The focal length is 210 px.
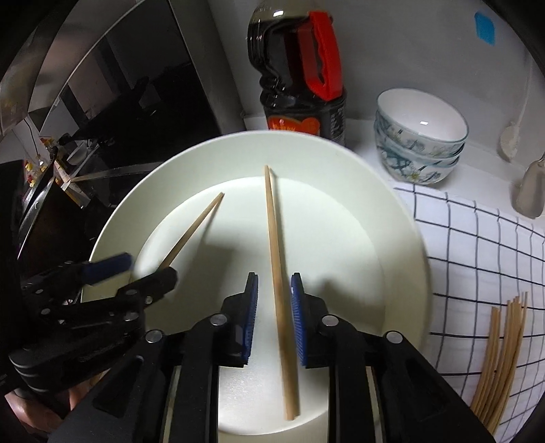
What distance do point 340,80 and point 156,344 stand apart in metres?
0.238

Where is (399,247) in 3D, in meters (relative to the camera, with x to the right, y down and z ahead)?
(0.088, 0.010, 0.127)

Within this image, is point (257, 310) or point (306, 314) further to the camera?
point (257, 310)

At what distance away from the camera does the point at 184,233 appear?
0.712 feet

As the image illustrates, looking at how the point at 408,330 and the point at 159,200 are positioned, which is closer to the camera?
the point at 408,330

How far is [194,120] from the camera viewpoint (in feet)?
0.832

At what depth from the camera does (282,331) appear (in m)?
0.143

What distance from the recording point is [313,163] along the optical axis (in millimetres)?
190

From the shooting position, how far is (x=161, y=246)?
0.702ft

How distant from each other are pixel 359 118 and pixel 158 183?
29.0cm

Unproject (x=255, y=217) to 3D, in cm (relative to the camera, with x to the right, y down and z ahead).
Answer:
(-1.8, -1.5, 20.9)

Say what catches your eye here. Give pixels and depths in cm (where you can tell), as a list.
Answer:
- red handle (331, 57): 13.3 cm
- large white plate (402, 239): 12.3 cm
- checked cloth (477, 256)

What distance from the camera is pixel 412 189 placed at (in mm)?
202

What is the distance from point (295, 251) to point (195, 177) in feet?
0.476

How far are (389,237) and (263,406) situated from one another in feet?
0.523

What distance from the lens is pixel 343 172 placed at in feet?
0.554

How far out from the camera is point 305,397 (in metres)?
0.117

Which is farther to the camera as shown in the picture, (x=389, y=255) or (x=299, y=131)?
(x=299, y=131)
